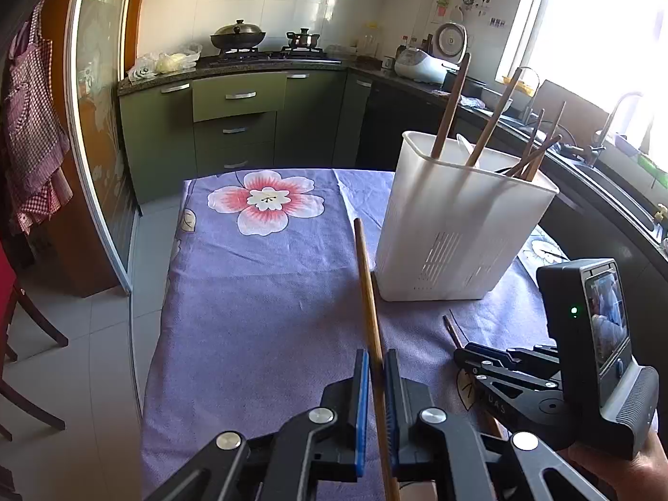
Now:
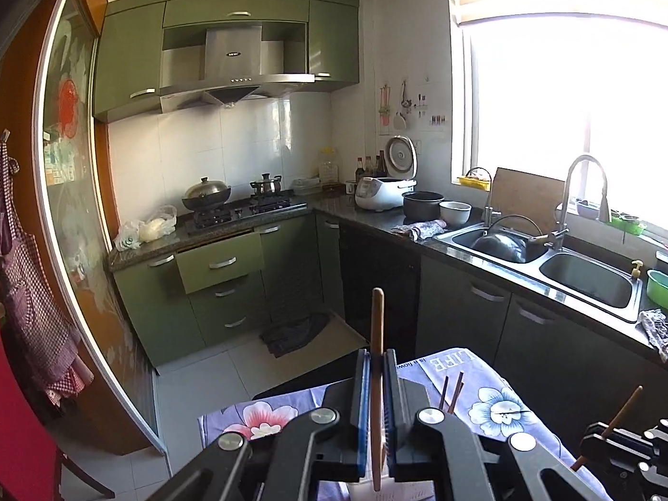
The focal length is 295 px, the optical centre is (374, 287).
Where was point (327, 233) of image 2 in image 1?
[356, 91]
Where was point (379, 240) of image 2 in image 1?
[414, 100]
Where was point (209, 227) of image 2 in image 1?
[234, 62]
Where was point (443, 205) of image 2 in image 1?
[485, 88]
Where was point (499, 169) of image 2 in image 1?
[547, 81]
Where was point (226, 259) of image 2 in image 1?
[246, 92]
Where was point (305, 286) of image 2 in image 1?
[317, 142]
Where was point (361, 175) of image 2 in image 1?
[404, 50]
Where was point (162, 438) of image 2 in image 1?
[130, 276]
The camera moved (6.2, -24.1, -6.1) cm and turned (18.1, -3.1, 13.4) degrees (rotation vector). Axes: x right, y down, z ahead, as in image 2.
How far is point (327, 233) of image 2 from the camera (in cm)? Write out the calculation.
Match in image 1: (356, 91)
Lens distortion: too large to triangulate
Depth ≈ 169.2 cm
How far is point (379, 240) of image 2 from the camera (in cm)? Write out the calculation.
Match in image 1: (414, 100)
Lens distortion: too large to triangulate
Depth ≈ 131.3 cm
